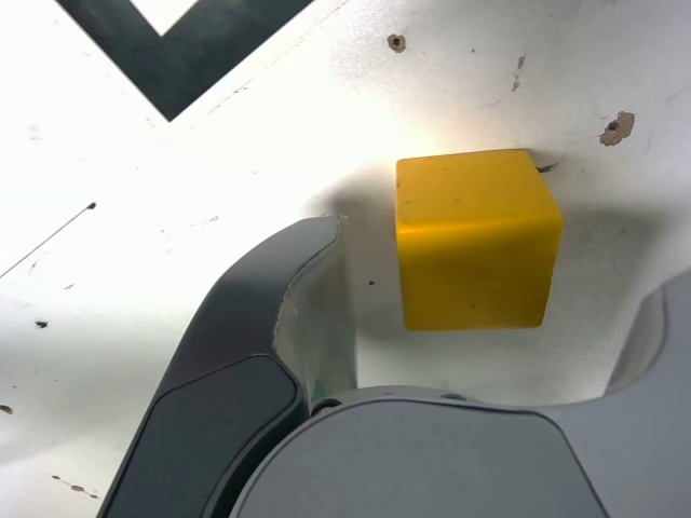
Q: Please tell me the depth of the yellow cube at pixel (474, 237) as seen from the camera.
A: 10.4 cm
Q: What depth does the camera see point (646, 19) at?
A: 10.7 cm
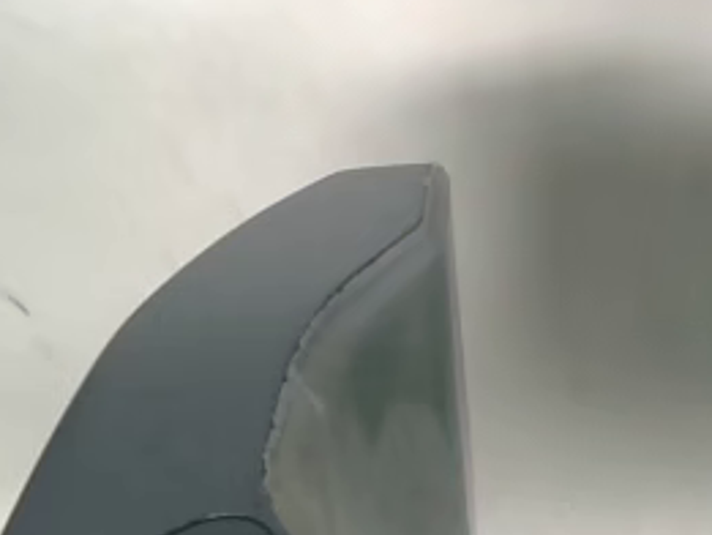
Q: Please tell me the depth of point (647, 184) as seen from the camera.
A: 22.0 cm
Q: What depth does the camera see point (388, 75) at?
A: 21.5 cm
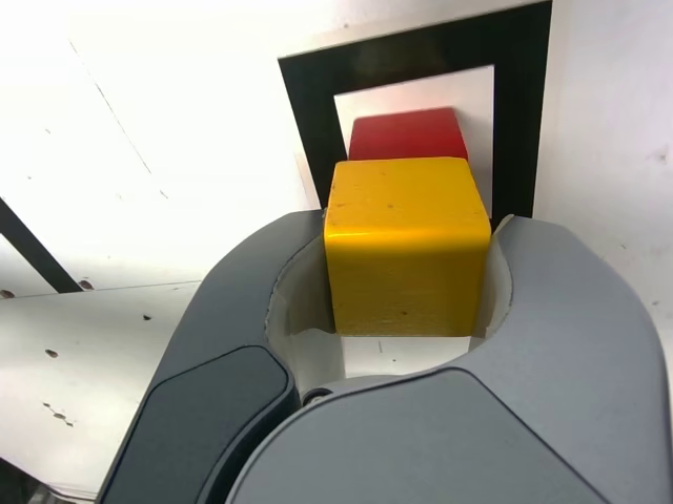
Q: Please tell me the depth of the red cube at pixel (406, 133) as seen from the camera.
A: 15.1 cm
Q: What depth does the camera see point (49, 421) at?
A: 40.3 cm
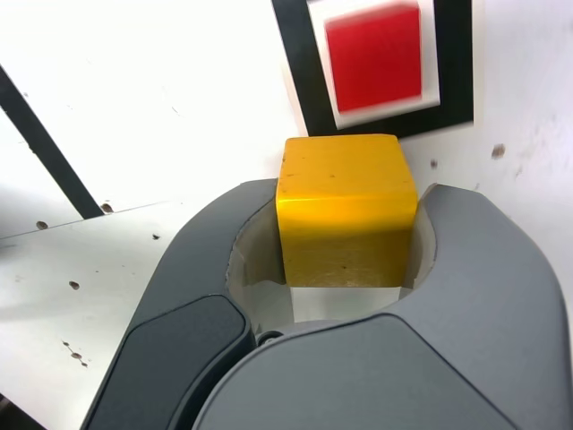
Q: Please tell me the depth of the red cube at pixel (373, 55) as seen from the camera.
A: 19.1 cm
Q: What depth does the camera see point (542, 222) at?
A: 24.0 cm
